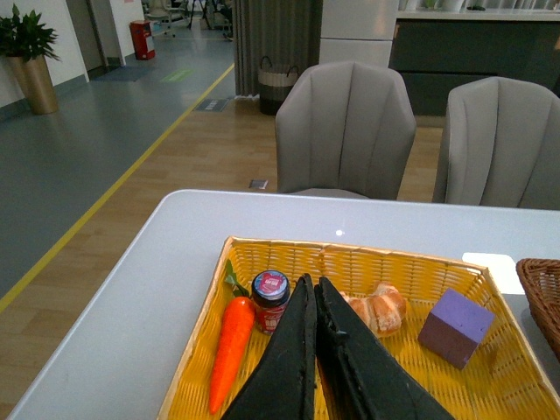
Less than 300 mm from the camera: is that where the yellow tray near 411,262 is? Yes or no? no
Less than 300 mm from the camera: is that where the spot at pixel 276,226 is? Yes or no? no
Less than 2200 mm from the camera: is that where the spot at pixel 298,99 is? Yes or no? yes
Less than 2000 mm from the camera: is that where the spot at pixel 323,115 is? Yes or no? yes
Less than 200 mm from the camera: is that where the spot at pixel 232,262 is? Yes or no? no
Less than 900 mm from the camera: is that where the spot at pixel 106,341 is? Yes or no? yes
